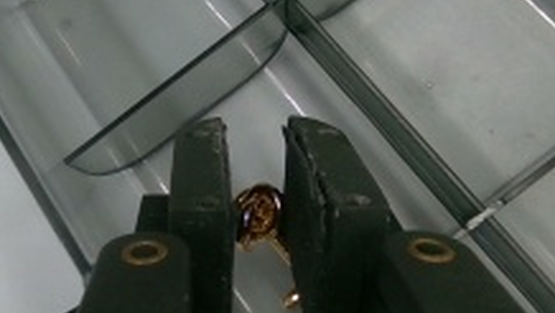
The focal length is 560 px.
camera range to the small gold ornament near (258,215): 3.7 inches
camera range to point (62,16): 5.8 inches
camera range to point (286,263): 4.9 inches
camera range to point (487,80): 5.2 inches
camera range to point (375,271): 2.9 inches
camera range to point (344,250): 2.9 inches
